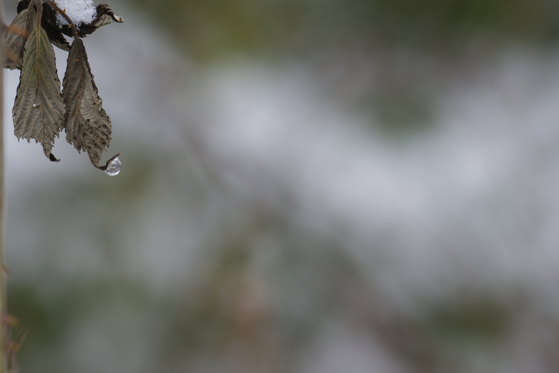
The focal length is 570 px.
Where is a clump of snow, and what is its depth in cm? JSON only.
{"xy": [72, 2], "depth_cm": 15.4}
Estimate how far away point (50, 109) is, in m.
0.145
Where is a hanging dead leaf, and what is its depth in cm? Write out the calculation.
Location: (38, 93)
Endpoints: (38, 2), (48, 157)
Span in pixels = sqrt((48 - 38)**2 + (157 - 2)**2) = 155 px
Physical span ~ 3.9 cm
Depth = focal length * physical span / span in pixels = 570 * 3.9 / 155 = 14.3 cm
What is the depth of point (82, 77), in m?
0.149
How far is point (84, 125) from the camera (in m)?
0.150
